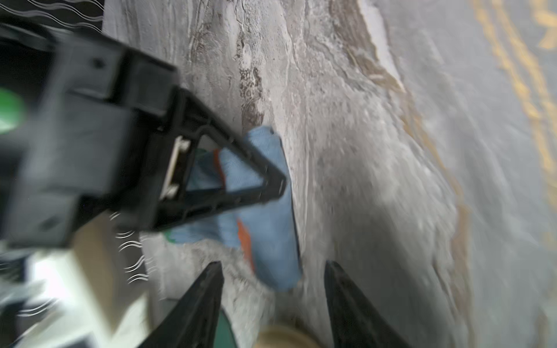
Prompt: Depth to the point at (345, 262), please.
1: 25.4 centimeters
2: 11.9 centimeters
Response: 2: 11.9 centimeters

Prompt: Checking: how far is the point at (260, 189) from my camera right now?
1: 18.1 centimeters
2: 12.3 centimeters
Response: 2: 12.3 centimeters

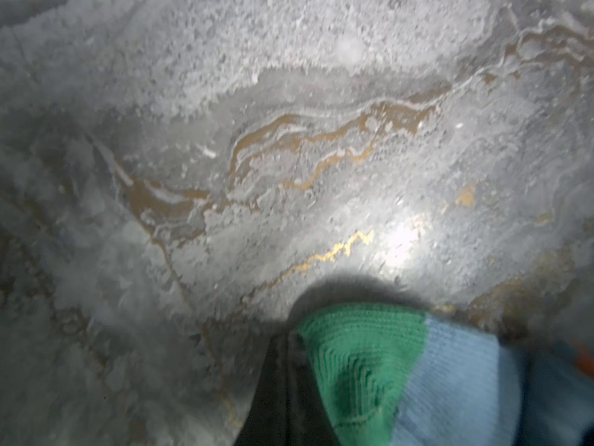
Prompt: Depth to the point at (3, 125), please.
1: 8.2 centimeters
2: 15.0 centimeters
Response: 1: 8.2 centimeters

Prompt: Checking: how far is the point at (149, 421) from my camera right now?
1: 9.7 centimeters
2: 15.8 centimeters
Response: 1: 9.7 centimeters

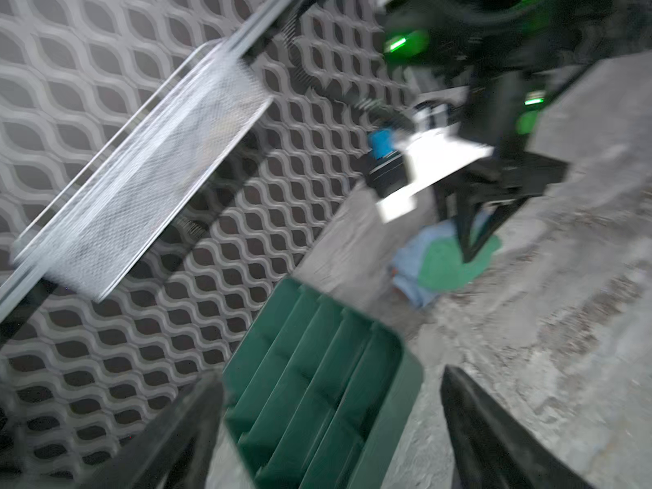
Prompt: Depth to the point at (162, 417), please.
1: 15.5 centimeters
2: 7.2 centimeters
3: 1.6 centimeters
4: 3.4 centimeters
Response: 2: 7.2 centimeters

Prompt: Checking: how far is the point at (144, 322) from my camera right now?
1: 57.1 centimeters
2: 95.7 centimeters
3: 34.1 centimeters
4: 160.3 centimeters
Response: 1: 57.1 centimeters

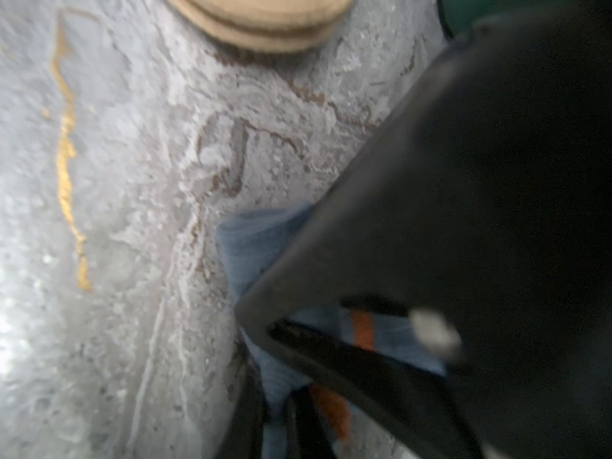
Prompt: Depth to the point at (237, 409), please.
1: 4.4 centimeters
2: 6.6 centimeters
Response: 2: 6.6 centimeters

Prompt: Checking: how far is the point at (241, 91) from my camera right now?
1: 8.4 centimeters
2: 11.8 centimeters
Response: 1: 8.4 centimeters

